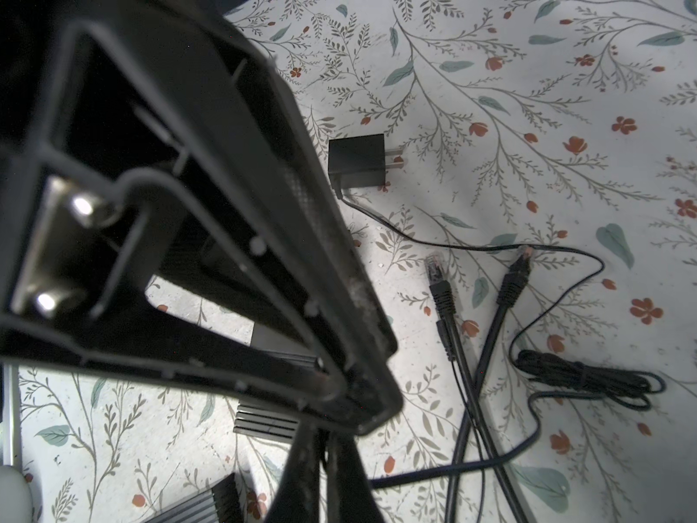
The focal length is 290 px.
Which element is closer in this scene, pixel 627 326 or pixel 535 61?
pixel 627 326

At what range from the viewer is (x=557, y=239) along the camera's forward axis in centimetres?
23.2

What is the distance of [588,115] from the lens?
26.1cm

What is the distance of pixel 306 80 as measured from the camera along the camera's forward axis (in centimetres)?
31.7

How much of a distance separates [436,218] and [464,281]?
53mm

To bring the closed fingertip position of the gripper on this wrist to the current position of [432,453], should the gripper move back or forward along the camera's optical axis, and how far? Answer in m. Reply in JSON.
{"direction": "forward", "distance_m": 0.104}

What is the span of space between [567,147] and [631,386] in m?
0.170

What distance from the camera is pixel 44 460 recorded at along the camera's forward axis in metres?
0.223

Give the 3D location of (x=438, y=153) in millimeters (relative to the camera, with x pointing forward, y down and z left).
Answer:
(268, -91, -79)

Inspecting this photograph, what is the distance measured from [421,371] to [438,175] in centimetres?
15.3

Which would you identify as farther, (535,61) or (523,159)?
(535,61)

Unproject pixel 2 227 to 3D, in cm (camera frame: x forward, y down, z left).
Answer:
(3.9, -0.5, 5.1)

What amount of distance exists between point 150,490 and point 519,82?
441mm

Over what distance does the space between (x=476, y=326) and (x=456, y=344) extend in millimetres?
26

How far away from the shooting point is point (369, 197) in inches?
10.35

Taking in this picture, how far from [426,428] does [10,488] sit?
12.48 inches

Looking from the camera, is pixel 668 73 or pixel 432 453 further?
pixel 668 73

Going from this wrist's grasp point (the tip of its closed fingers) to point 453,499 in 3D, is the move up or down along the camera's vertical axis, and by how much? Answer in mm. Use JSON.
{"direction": "down", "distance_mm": 87}

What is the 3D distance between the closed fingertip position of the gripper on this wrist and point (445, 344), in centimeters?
13.9

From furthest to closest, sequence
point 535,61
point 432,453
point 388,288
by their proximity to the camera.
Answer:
point 535,61
point 388,288
point 432,453

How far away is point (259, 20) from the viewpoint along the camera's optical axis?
1.182 feet

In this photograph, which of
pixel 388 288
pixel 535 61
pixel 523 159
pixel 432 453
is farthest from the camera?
pixel 535 61

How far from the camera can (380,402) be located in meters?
0.065

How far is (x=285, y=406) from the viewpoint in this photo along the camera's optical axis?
0.225ft

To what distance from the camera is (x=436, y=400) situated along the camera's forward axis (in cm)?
20.8

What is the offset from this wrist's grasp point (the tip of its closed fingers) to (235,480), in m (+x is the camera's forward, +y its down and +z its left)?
(0.110, 0.097, 0.072)

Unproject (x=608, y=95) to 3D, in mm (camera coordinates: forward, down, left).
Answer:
(264, -132, -219)
